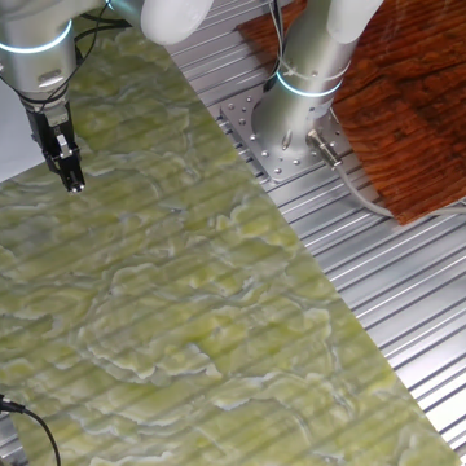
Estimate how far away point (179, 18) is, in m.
0.623
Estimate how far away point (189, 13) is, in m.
0.630
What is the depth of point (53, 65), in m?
0.706
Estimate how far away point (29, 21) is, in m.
0.636
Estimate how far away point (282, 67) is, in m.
1.074
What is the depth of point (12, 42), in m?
0.660
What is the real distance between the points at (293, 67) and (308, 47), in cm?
6.0
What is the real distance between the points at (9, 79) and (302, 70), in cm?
53.6
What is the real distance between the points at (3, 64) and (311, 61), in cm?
54.3
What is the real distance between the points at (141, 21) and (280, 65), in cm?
52.2
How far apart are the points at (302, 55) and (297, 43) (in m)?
0.021
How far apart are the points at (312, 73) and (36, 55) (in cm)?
53.7
